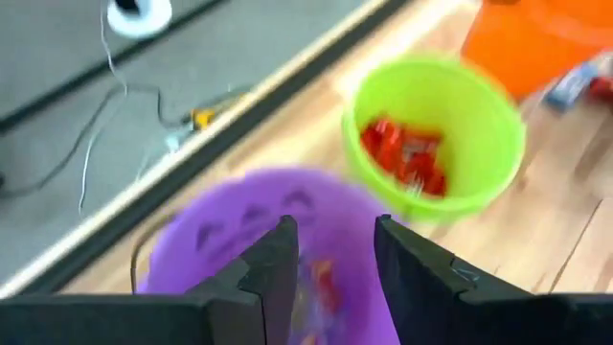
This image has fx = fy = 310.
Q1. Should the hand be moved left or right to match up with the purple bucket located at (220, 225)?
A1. Left.

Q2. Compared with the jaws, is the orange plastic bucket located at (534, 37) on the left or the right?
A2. Right.

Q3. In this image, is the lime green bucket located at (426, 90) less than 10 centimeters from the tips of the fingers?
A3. No.

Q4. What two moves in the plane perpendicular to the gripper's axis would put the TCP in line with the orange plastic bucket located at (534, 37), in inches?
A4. 8.5 inches right / 3.2 inches up.

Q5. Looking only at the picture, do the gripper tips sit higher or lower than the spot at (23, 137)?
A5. Lower.

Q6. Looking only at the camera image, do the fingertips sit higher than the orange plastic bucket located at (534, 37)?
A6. No.

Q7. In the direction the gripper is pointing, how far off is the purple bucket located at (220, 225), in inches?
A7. Around 4.5 inches.

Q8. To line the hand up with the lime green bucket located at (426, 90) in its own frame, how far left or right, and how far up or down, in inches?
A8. 4.2 inches right / 1.2 inches up.

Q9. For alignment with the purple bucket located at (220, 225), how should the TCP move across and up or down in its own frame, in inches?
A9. 3.1 inches left / 2.5 inches down.

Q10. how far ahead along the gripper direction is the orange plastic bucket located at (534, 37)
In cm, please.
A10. Around 24.3 centimeters.

